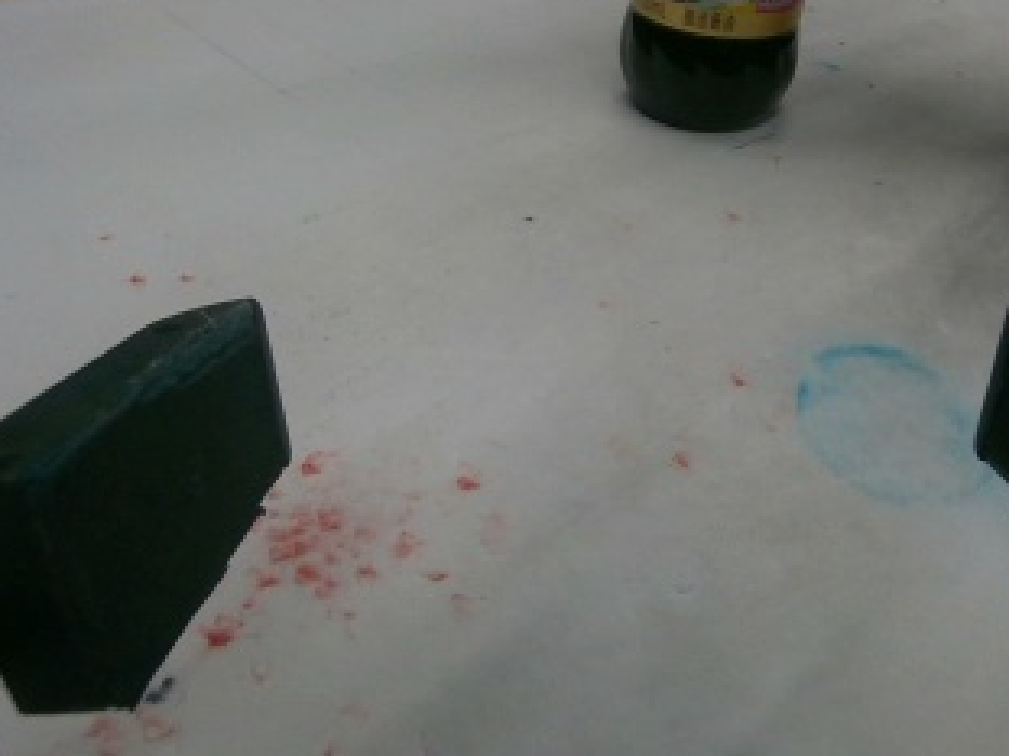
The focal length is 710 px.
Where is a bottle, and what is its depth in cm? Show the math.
Location: (708, 34)
Edges: (621, 55), (796, 55)
Size in the image = 796 - 621 = 175 px
Physical size ≈ 6.2 cm
Distance = focal length × physical size / size in the image = 710 × 6.2 / 175 = 25.2 cm
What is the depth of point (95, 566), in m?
0.056
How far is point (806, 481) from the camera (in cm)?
15.3
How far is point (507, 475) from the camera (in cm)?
14.9
